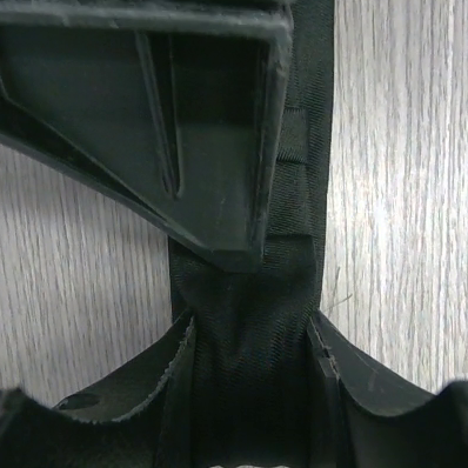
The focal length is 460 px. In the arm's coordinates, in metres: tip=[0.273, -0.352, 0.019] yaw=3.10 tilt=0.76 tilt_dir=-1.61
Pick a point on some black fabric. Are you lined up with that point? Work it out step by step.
Black fabric: pixel (251, 396)
Going straight down, the gripper lands at: (256, 314)
Offset right in the image ~ -0.002 m
Offset up in the image ~ -0.027 m
Image right, in the arm's axes = (cos(yaw), sin(yaw)) = (cos(3.10), sin(3.10)) = (-0.999, 0.042)
Image up, in the arm's axes = (-sin(yaw), cos(yaw)) = (-0.042, -0.999)
Move = offset right * image right + offset up * image up = -0.002 * (-0.999, 0.042) + (-0.027) * (-0.042, -0.999) = (0.003, 0.027) m
Target = tip + move = (0.273, -0.352) + (0.003, 0.027) = (0.276, -0.325) m
Distance to move = sqrt(0.003**2 + 0.027**2) = 0.027 m
Lined up (within 0.02 m)? 0.027 >= 0.02, so no
